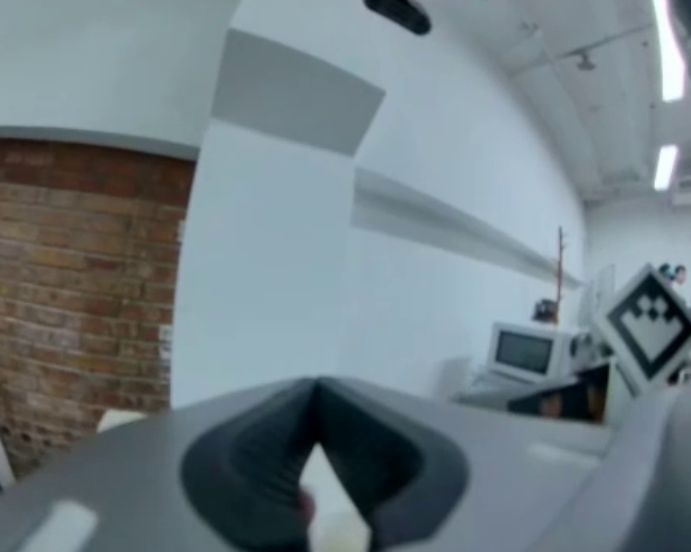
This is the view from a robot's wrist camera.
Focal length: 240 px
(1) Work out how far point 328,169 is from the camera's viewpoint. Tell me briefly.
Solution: Its depth is about 596 millimeters.
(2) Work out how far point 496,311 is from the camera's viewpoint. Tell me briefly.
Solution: Its depth is about 1541 millimeters.
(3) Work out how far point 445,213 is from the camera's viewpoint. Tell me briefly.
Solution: Its depth is about 1057 millimeters.
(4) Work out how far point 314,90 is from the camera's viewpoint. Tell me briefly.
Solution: Its depth is about 460 millimeters.
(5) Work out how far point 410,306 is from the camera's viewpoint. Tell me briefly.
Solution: Its depth is about 1054 millimeters.
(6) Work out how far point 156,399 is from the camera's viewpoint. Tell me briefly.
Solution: Its depth is about 545 millimeters.
